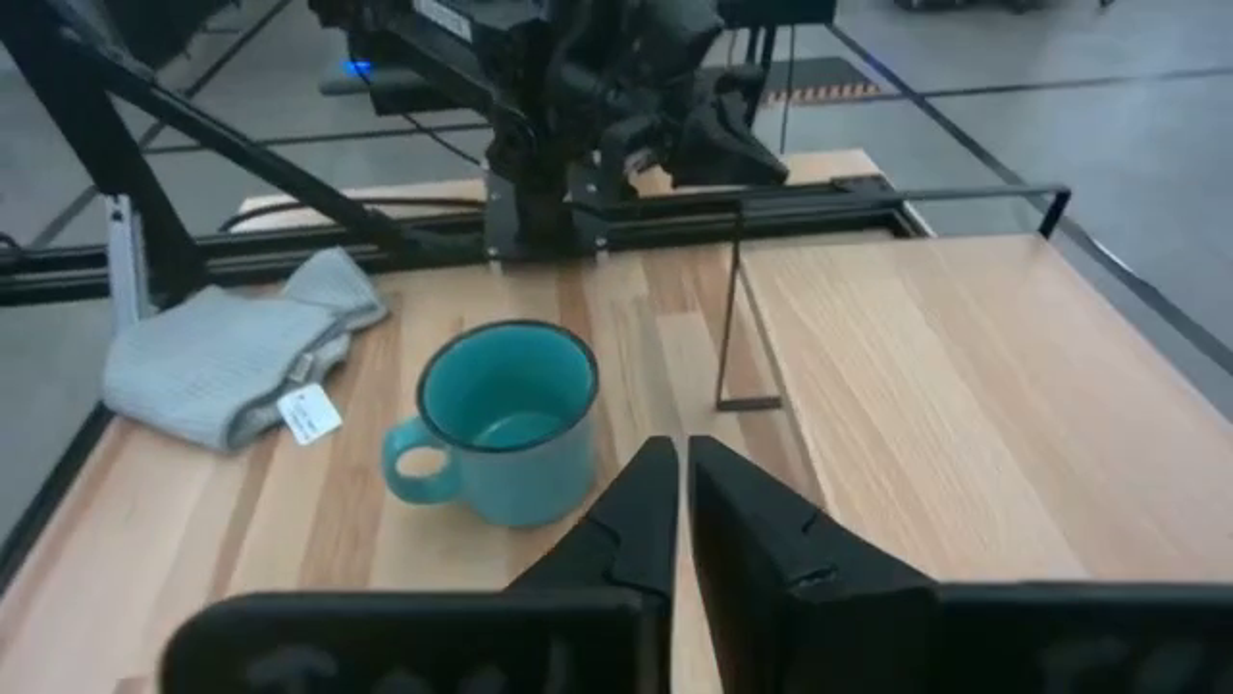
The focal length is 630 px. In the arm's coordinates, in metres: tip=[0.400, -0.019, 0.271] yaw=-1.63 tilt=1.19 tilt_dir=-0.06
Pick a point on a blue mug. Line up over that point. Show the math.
Blue mug: at (507, 392)
Where the gripper would land: below the picture
Gap right in the picture: about -0.090 m
Gap up in the picture: about 0.247 m
Picture right, in the arm's axes = (cos(yaw), sin(yaw)) = (cos(-1.63), sin(-1.63)) = (-0.059, -0.998)
Picture up, in the arm's axes = (-sin(yaw), cos(yaw)) = (0.998, -0.059)
Move = gap right * picture right + gap up * picture up = -0.090 * (-0.059, -0.998) + 0.247 * (0.998, -0.059) = (0.252, 0.075) m
Target = tip + move = (0.400, -0.019) + (0.252, 0.075) = (0.652, 0.056) m
Length of the move = sqrt(0.252^2 + 0.075^2) = 0.263 m
Lined up to begin with (within 0.02 m)? 0.263 >= 0.02, so no
